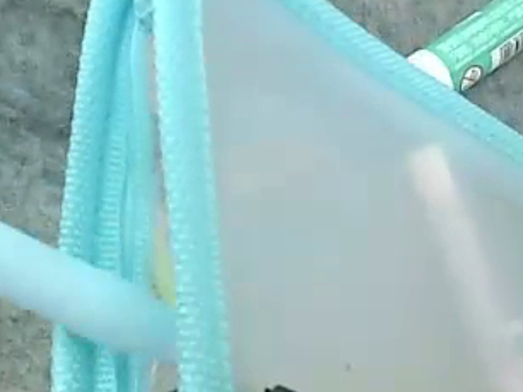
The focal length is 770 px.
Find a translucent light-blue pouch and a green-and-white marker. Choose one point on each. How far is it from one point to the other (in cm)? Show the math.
Translucent light-blue pouch: pixel (363, 247), depth ≈ 20.2 cm
Green-and-white marker: pixel (487, 38), depth ≈ 25.0 cm
Difference across the image ≈ 8.2 cm
Depth difference = 25.0 - 20.2 = 4.8 cm
Straight-line distance = √(difference across the image² + depth difference²) = √(8.2² + 4.8²) = 9.5 cm
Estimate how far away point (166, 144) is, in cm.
13.0
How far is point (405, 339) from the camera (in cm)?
21.3
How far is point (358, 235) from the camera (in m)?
0.20
